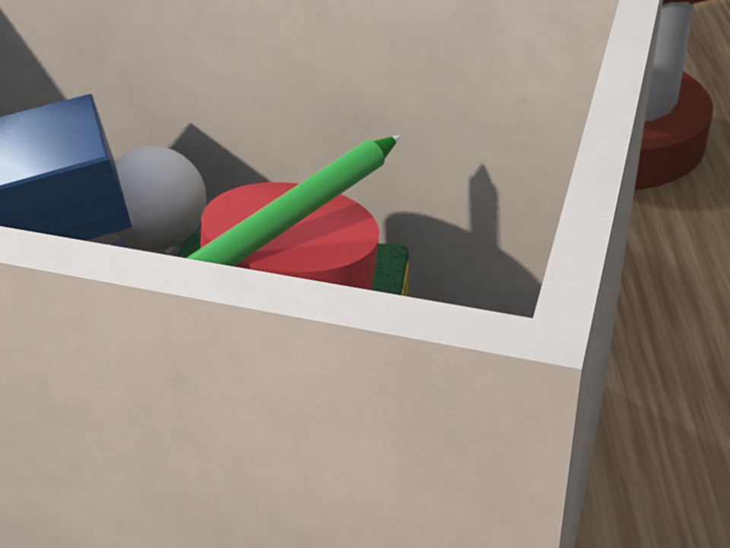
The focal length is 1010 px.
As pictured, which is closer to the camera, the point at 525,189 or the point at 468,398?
the point at 468,398

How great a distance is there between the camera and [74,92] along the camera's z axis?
0.444 m

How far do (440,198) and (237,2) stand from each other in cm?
11.3

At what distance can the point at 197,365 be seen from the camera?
230mm

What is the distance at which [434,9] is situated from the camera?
0.365 m

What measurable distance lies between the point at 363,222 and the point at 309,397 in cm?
13.7

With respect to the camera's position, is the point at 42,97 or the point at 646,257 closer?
the point at 42,97

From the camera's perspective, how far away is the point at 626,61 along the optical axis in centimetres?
27.6

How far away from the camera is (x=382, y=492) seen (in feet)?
0.788

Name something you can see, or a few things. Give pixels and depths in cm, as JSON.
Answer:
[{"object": "ball", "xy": [160, 197], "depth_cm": 40.0}]

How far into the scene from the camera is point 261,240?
32.2cm

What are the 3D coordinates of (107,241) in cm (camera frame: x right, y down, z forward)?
(-12.8, -1.6, 50.3)

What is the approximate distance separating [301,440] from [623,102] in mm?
119

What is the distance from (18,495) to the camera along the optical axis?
0.298 m

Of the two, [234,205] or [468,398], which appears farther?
[234,205]

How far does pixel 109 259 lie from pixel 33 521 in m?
0.120

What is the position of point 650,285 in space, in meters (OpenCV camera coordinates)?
(0.149, 0.006, 0.529)

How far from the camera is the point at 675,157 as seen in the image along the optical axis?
0.577 metres
